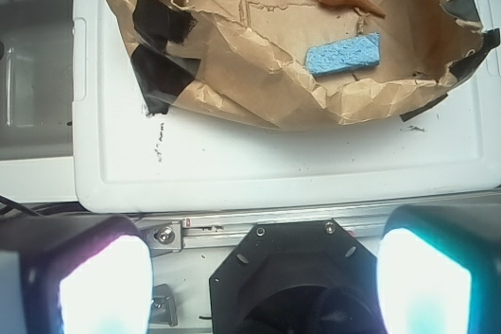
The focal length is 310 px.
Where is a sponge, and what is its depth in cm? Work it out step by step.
Pixel: (344, 52)
Edge pixels: (339, 41), (346, 71)
Size in pixels = sqrt((346 - 339)**2 + (71 - 41)**2) = 31 px
True size ~ 2.8 cm
Depth = focal length * true size / size in pixels = 310 * 2.8 / 31 = 28.0 cm
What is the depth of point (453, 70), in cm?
18.0
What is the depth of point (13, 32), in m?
0.294
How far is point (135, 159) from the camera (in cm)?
27.8
